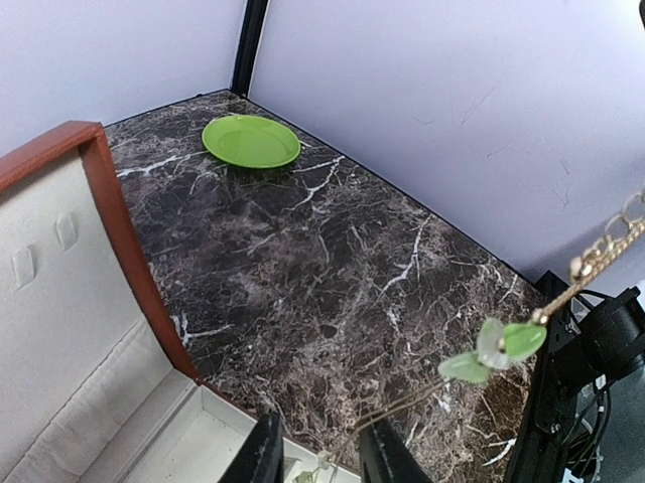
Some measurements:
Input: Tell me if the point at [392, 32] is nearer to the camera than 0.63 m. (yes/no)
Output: yes
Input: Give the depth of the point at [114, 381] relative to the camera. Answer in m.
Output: 0.159 m
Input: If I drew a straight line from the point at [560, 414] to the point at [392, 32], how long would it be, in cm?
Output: 60.1 cm
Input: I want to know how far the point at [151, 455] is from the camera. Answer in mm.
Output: 177 mm
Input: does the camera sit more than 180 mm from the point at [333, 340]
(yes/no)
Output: yes
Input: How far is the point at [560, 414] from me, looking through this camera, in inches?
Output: 12.0 in
